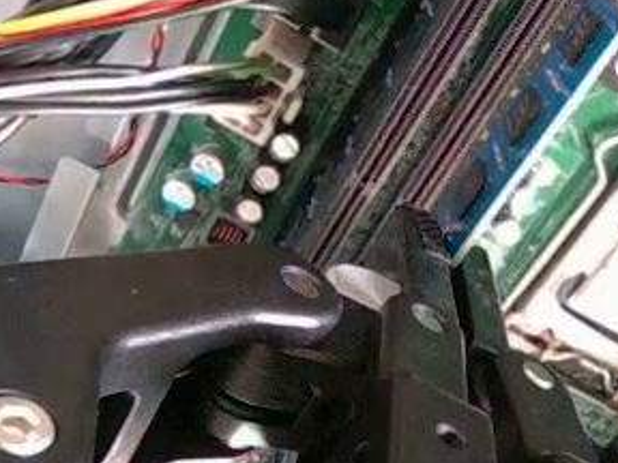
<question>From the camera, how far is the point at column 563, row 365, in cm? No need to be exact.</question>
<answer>About 22 centimeters from the camera.</answer>
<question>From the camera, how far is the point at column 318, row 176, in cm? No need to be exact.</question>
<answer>Roughly 20 centimeters.</answer>
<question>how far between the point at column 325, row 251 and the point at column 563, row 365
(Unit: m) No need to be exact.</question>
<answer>approx 0.07 meters</answer>
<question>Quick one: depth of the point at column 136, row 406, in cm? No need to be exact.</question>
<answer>10 centimeters from the camera.</answer>
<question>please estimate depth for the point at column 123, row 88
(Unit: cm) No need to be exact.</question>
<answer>About 15 centimeters from the camera.</answer>
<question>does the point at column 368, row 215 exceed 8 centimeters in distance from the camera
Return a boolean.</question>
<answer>True</answer>
